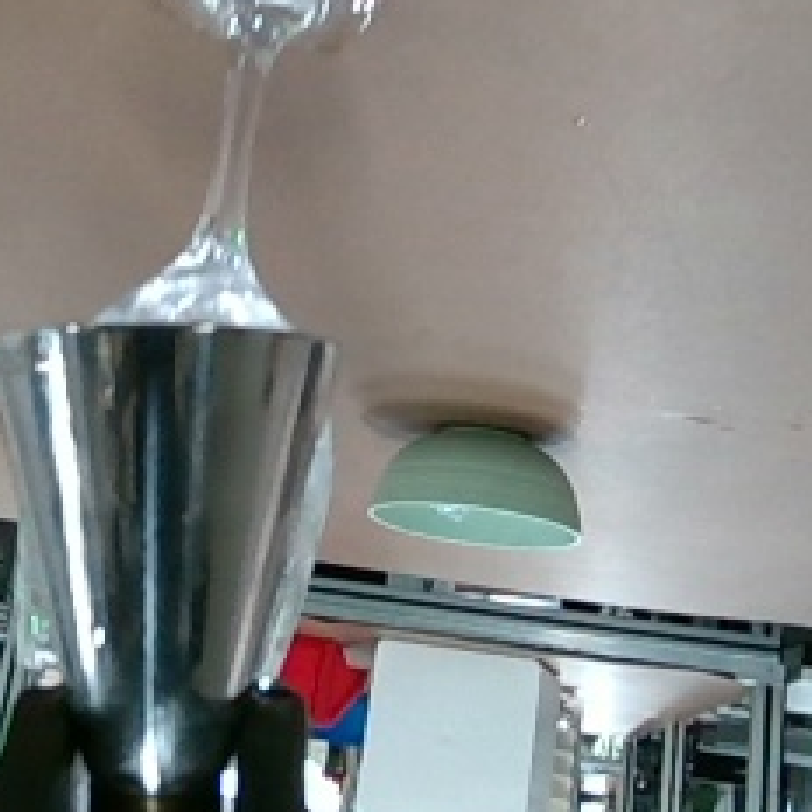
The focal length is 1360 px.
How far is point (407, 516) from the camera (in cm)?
87.9
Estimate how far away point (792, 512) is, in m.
0.939
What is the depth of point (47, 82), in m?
0.472
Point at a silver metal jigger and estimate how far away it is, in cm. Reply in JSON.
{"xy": [155, 435], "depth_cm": 14.4}
